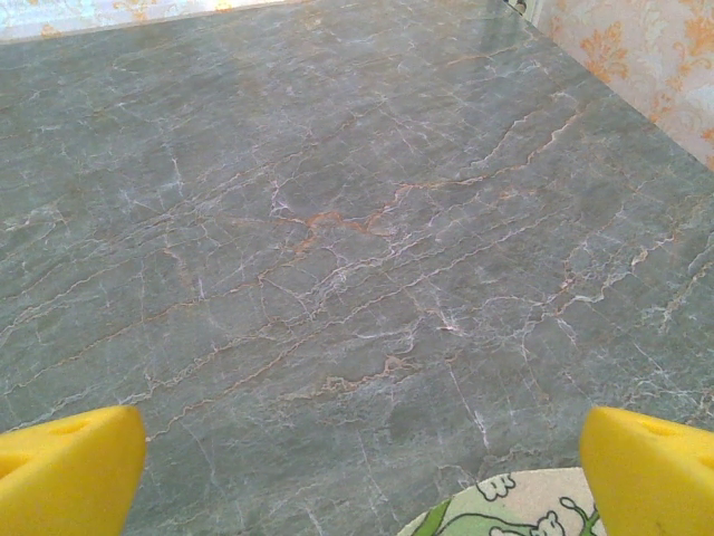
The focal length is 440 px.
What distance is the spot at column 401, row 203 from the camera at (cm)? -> 21.8 cm
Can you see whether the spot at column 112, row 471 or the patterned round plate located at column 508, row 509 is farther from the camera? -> the patterned round plate located at column 508, row 509
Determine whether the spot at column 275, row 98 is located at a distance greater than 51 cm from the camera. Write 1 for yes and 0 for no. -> 0
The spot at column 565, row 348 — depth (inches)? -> 6.6 in
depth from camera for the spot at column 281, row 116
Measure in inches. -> 10.5 in
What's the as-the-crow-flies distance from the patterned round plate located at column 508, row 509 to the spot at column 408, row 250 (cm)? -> 10.8 cm
